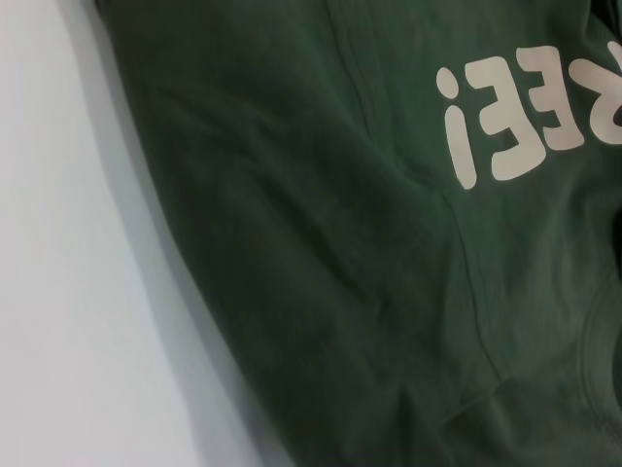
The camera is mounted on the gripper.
<question>From where the camera stands, is the point at 127,236 or the point at 565,122 closer?</question>
<answer>The point at 127,236.</answer>
<question>Judging by depth only, is the point at 36,410 nearer to the viewer than the point at 396,41? Return a boolean.</question>
<answer>True</answer>
<question>Report the depth value at the point at 168,200. I need it in cm. Roughly is fine.</question>
<answer>17 cm.</answer>
<question>Range to the point at 233,100 in cm? Roughly is fine.</question>
<answer>17 cm.</answer>
<question>Any idea how far the point at 233,100 is from the point at 168,200 in cm? Roughly is fine.</question>
<answer>3 cm.</answer>
